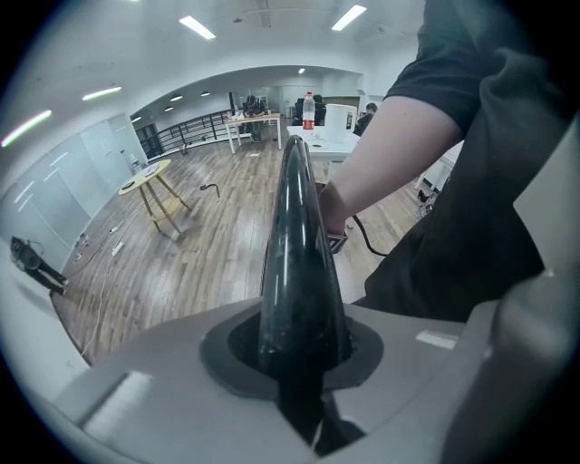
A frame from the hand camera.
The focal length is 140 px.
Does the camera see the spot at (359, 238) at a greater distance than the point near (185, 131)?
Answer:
nope
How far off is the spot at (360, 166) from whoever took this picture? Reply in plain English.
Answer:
From the viewpoint of this photo, the spot at (360, 166) is 0.17 m away.
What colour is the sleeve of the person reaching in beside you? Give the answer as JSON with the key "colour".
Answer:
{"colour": "black"}
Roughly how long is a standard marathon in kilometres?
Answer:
About 42 kilometres
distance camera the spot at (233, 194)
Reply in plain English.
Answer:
The picture puts the spot at (233, 194) at a depth of 1.73 m.
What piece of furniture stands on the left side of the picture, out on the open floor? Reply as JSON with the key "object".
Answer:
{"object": "table"}
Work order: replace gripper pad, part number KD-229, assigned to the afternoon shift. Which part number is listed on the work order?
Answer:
The part number listed is KD-229.
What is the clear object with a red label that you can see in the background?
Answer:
A plastic bottle
